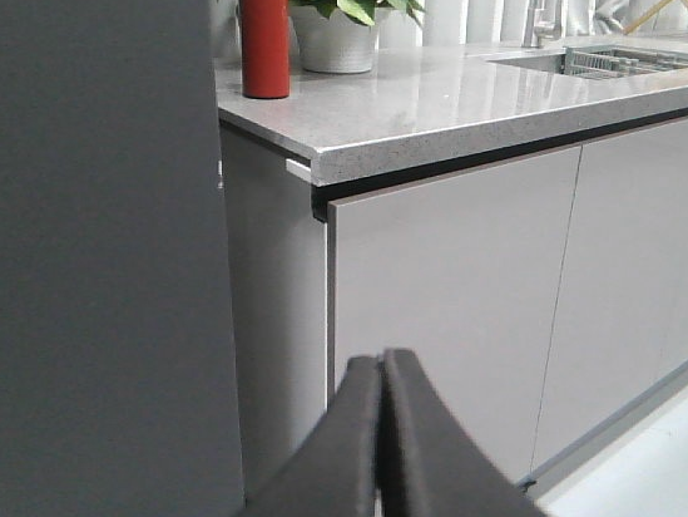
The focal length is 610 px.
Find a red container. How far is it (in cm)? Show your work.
Position in the image: (271, 43)
Edges: (241, 17), (287, 16)
Apparent span = sqrt((287 - 241)^2 + (17 - 16)^2) = 46 px
True span ≈ 6.3 cm
Distance from the camera = focal length * true span / apparent span = 610 * 6.3 / 46 = 83.5 cm
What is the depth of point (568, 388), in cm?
126.5
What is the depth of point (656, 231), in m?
1.298
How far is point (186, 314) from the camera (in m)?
0.546
